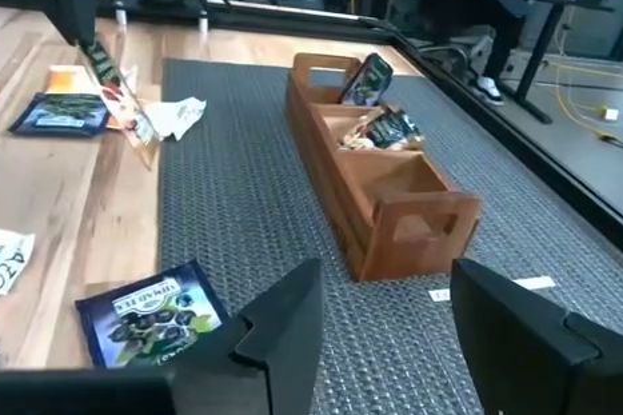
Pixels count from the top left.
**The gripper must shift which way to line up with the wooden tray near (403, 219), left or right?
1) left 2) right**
2) right

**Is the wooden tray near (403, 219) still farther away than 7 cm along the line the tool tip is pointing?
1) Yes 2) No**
1) Yes

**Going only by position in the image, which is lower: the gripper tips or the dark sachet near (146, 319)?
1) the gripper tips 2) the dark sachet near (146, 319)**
2) the dark sachet near (146, 319)

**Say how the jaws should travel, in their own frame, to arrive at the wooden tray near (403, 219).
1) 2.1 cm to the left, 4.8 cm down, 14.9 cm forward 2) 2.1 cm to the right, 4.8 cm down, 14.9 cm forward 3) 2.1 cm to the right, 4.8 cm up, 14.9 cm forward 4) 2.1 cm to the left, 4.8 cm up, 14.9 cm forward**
2) 2.1 cm to the right, 4.8 cm down, 14.9 cm forward

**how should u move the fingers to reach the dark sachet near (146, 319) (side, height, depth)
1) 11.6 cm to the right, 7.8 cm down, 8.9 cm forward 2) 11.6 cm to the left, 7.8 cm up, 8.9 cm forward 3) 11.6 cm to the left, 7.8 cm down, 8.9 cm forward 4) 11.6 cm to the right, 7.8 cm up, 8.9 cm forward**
3) 11.6 cm to the left, 7.8 cm down, 8.9 cm forward

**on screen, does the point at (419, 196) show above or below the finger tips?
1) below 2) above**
2) above

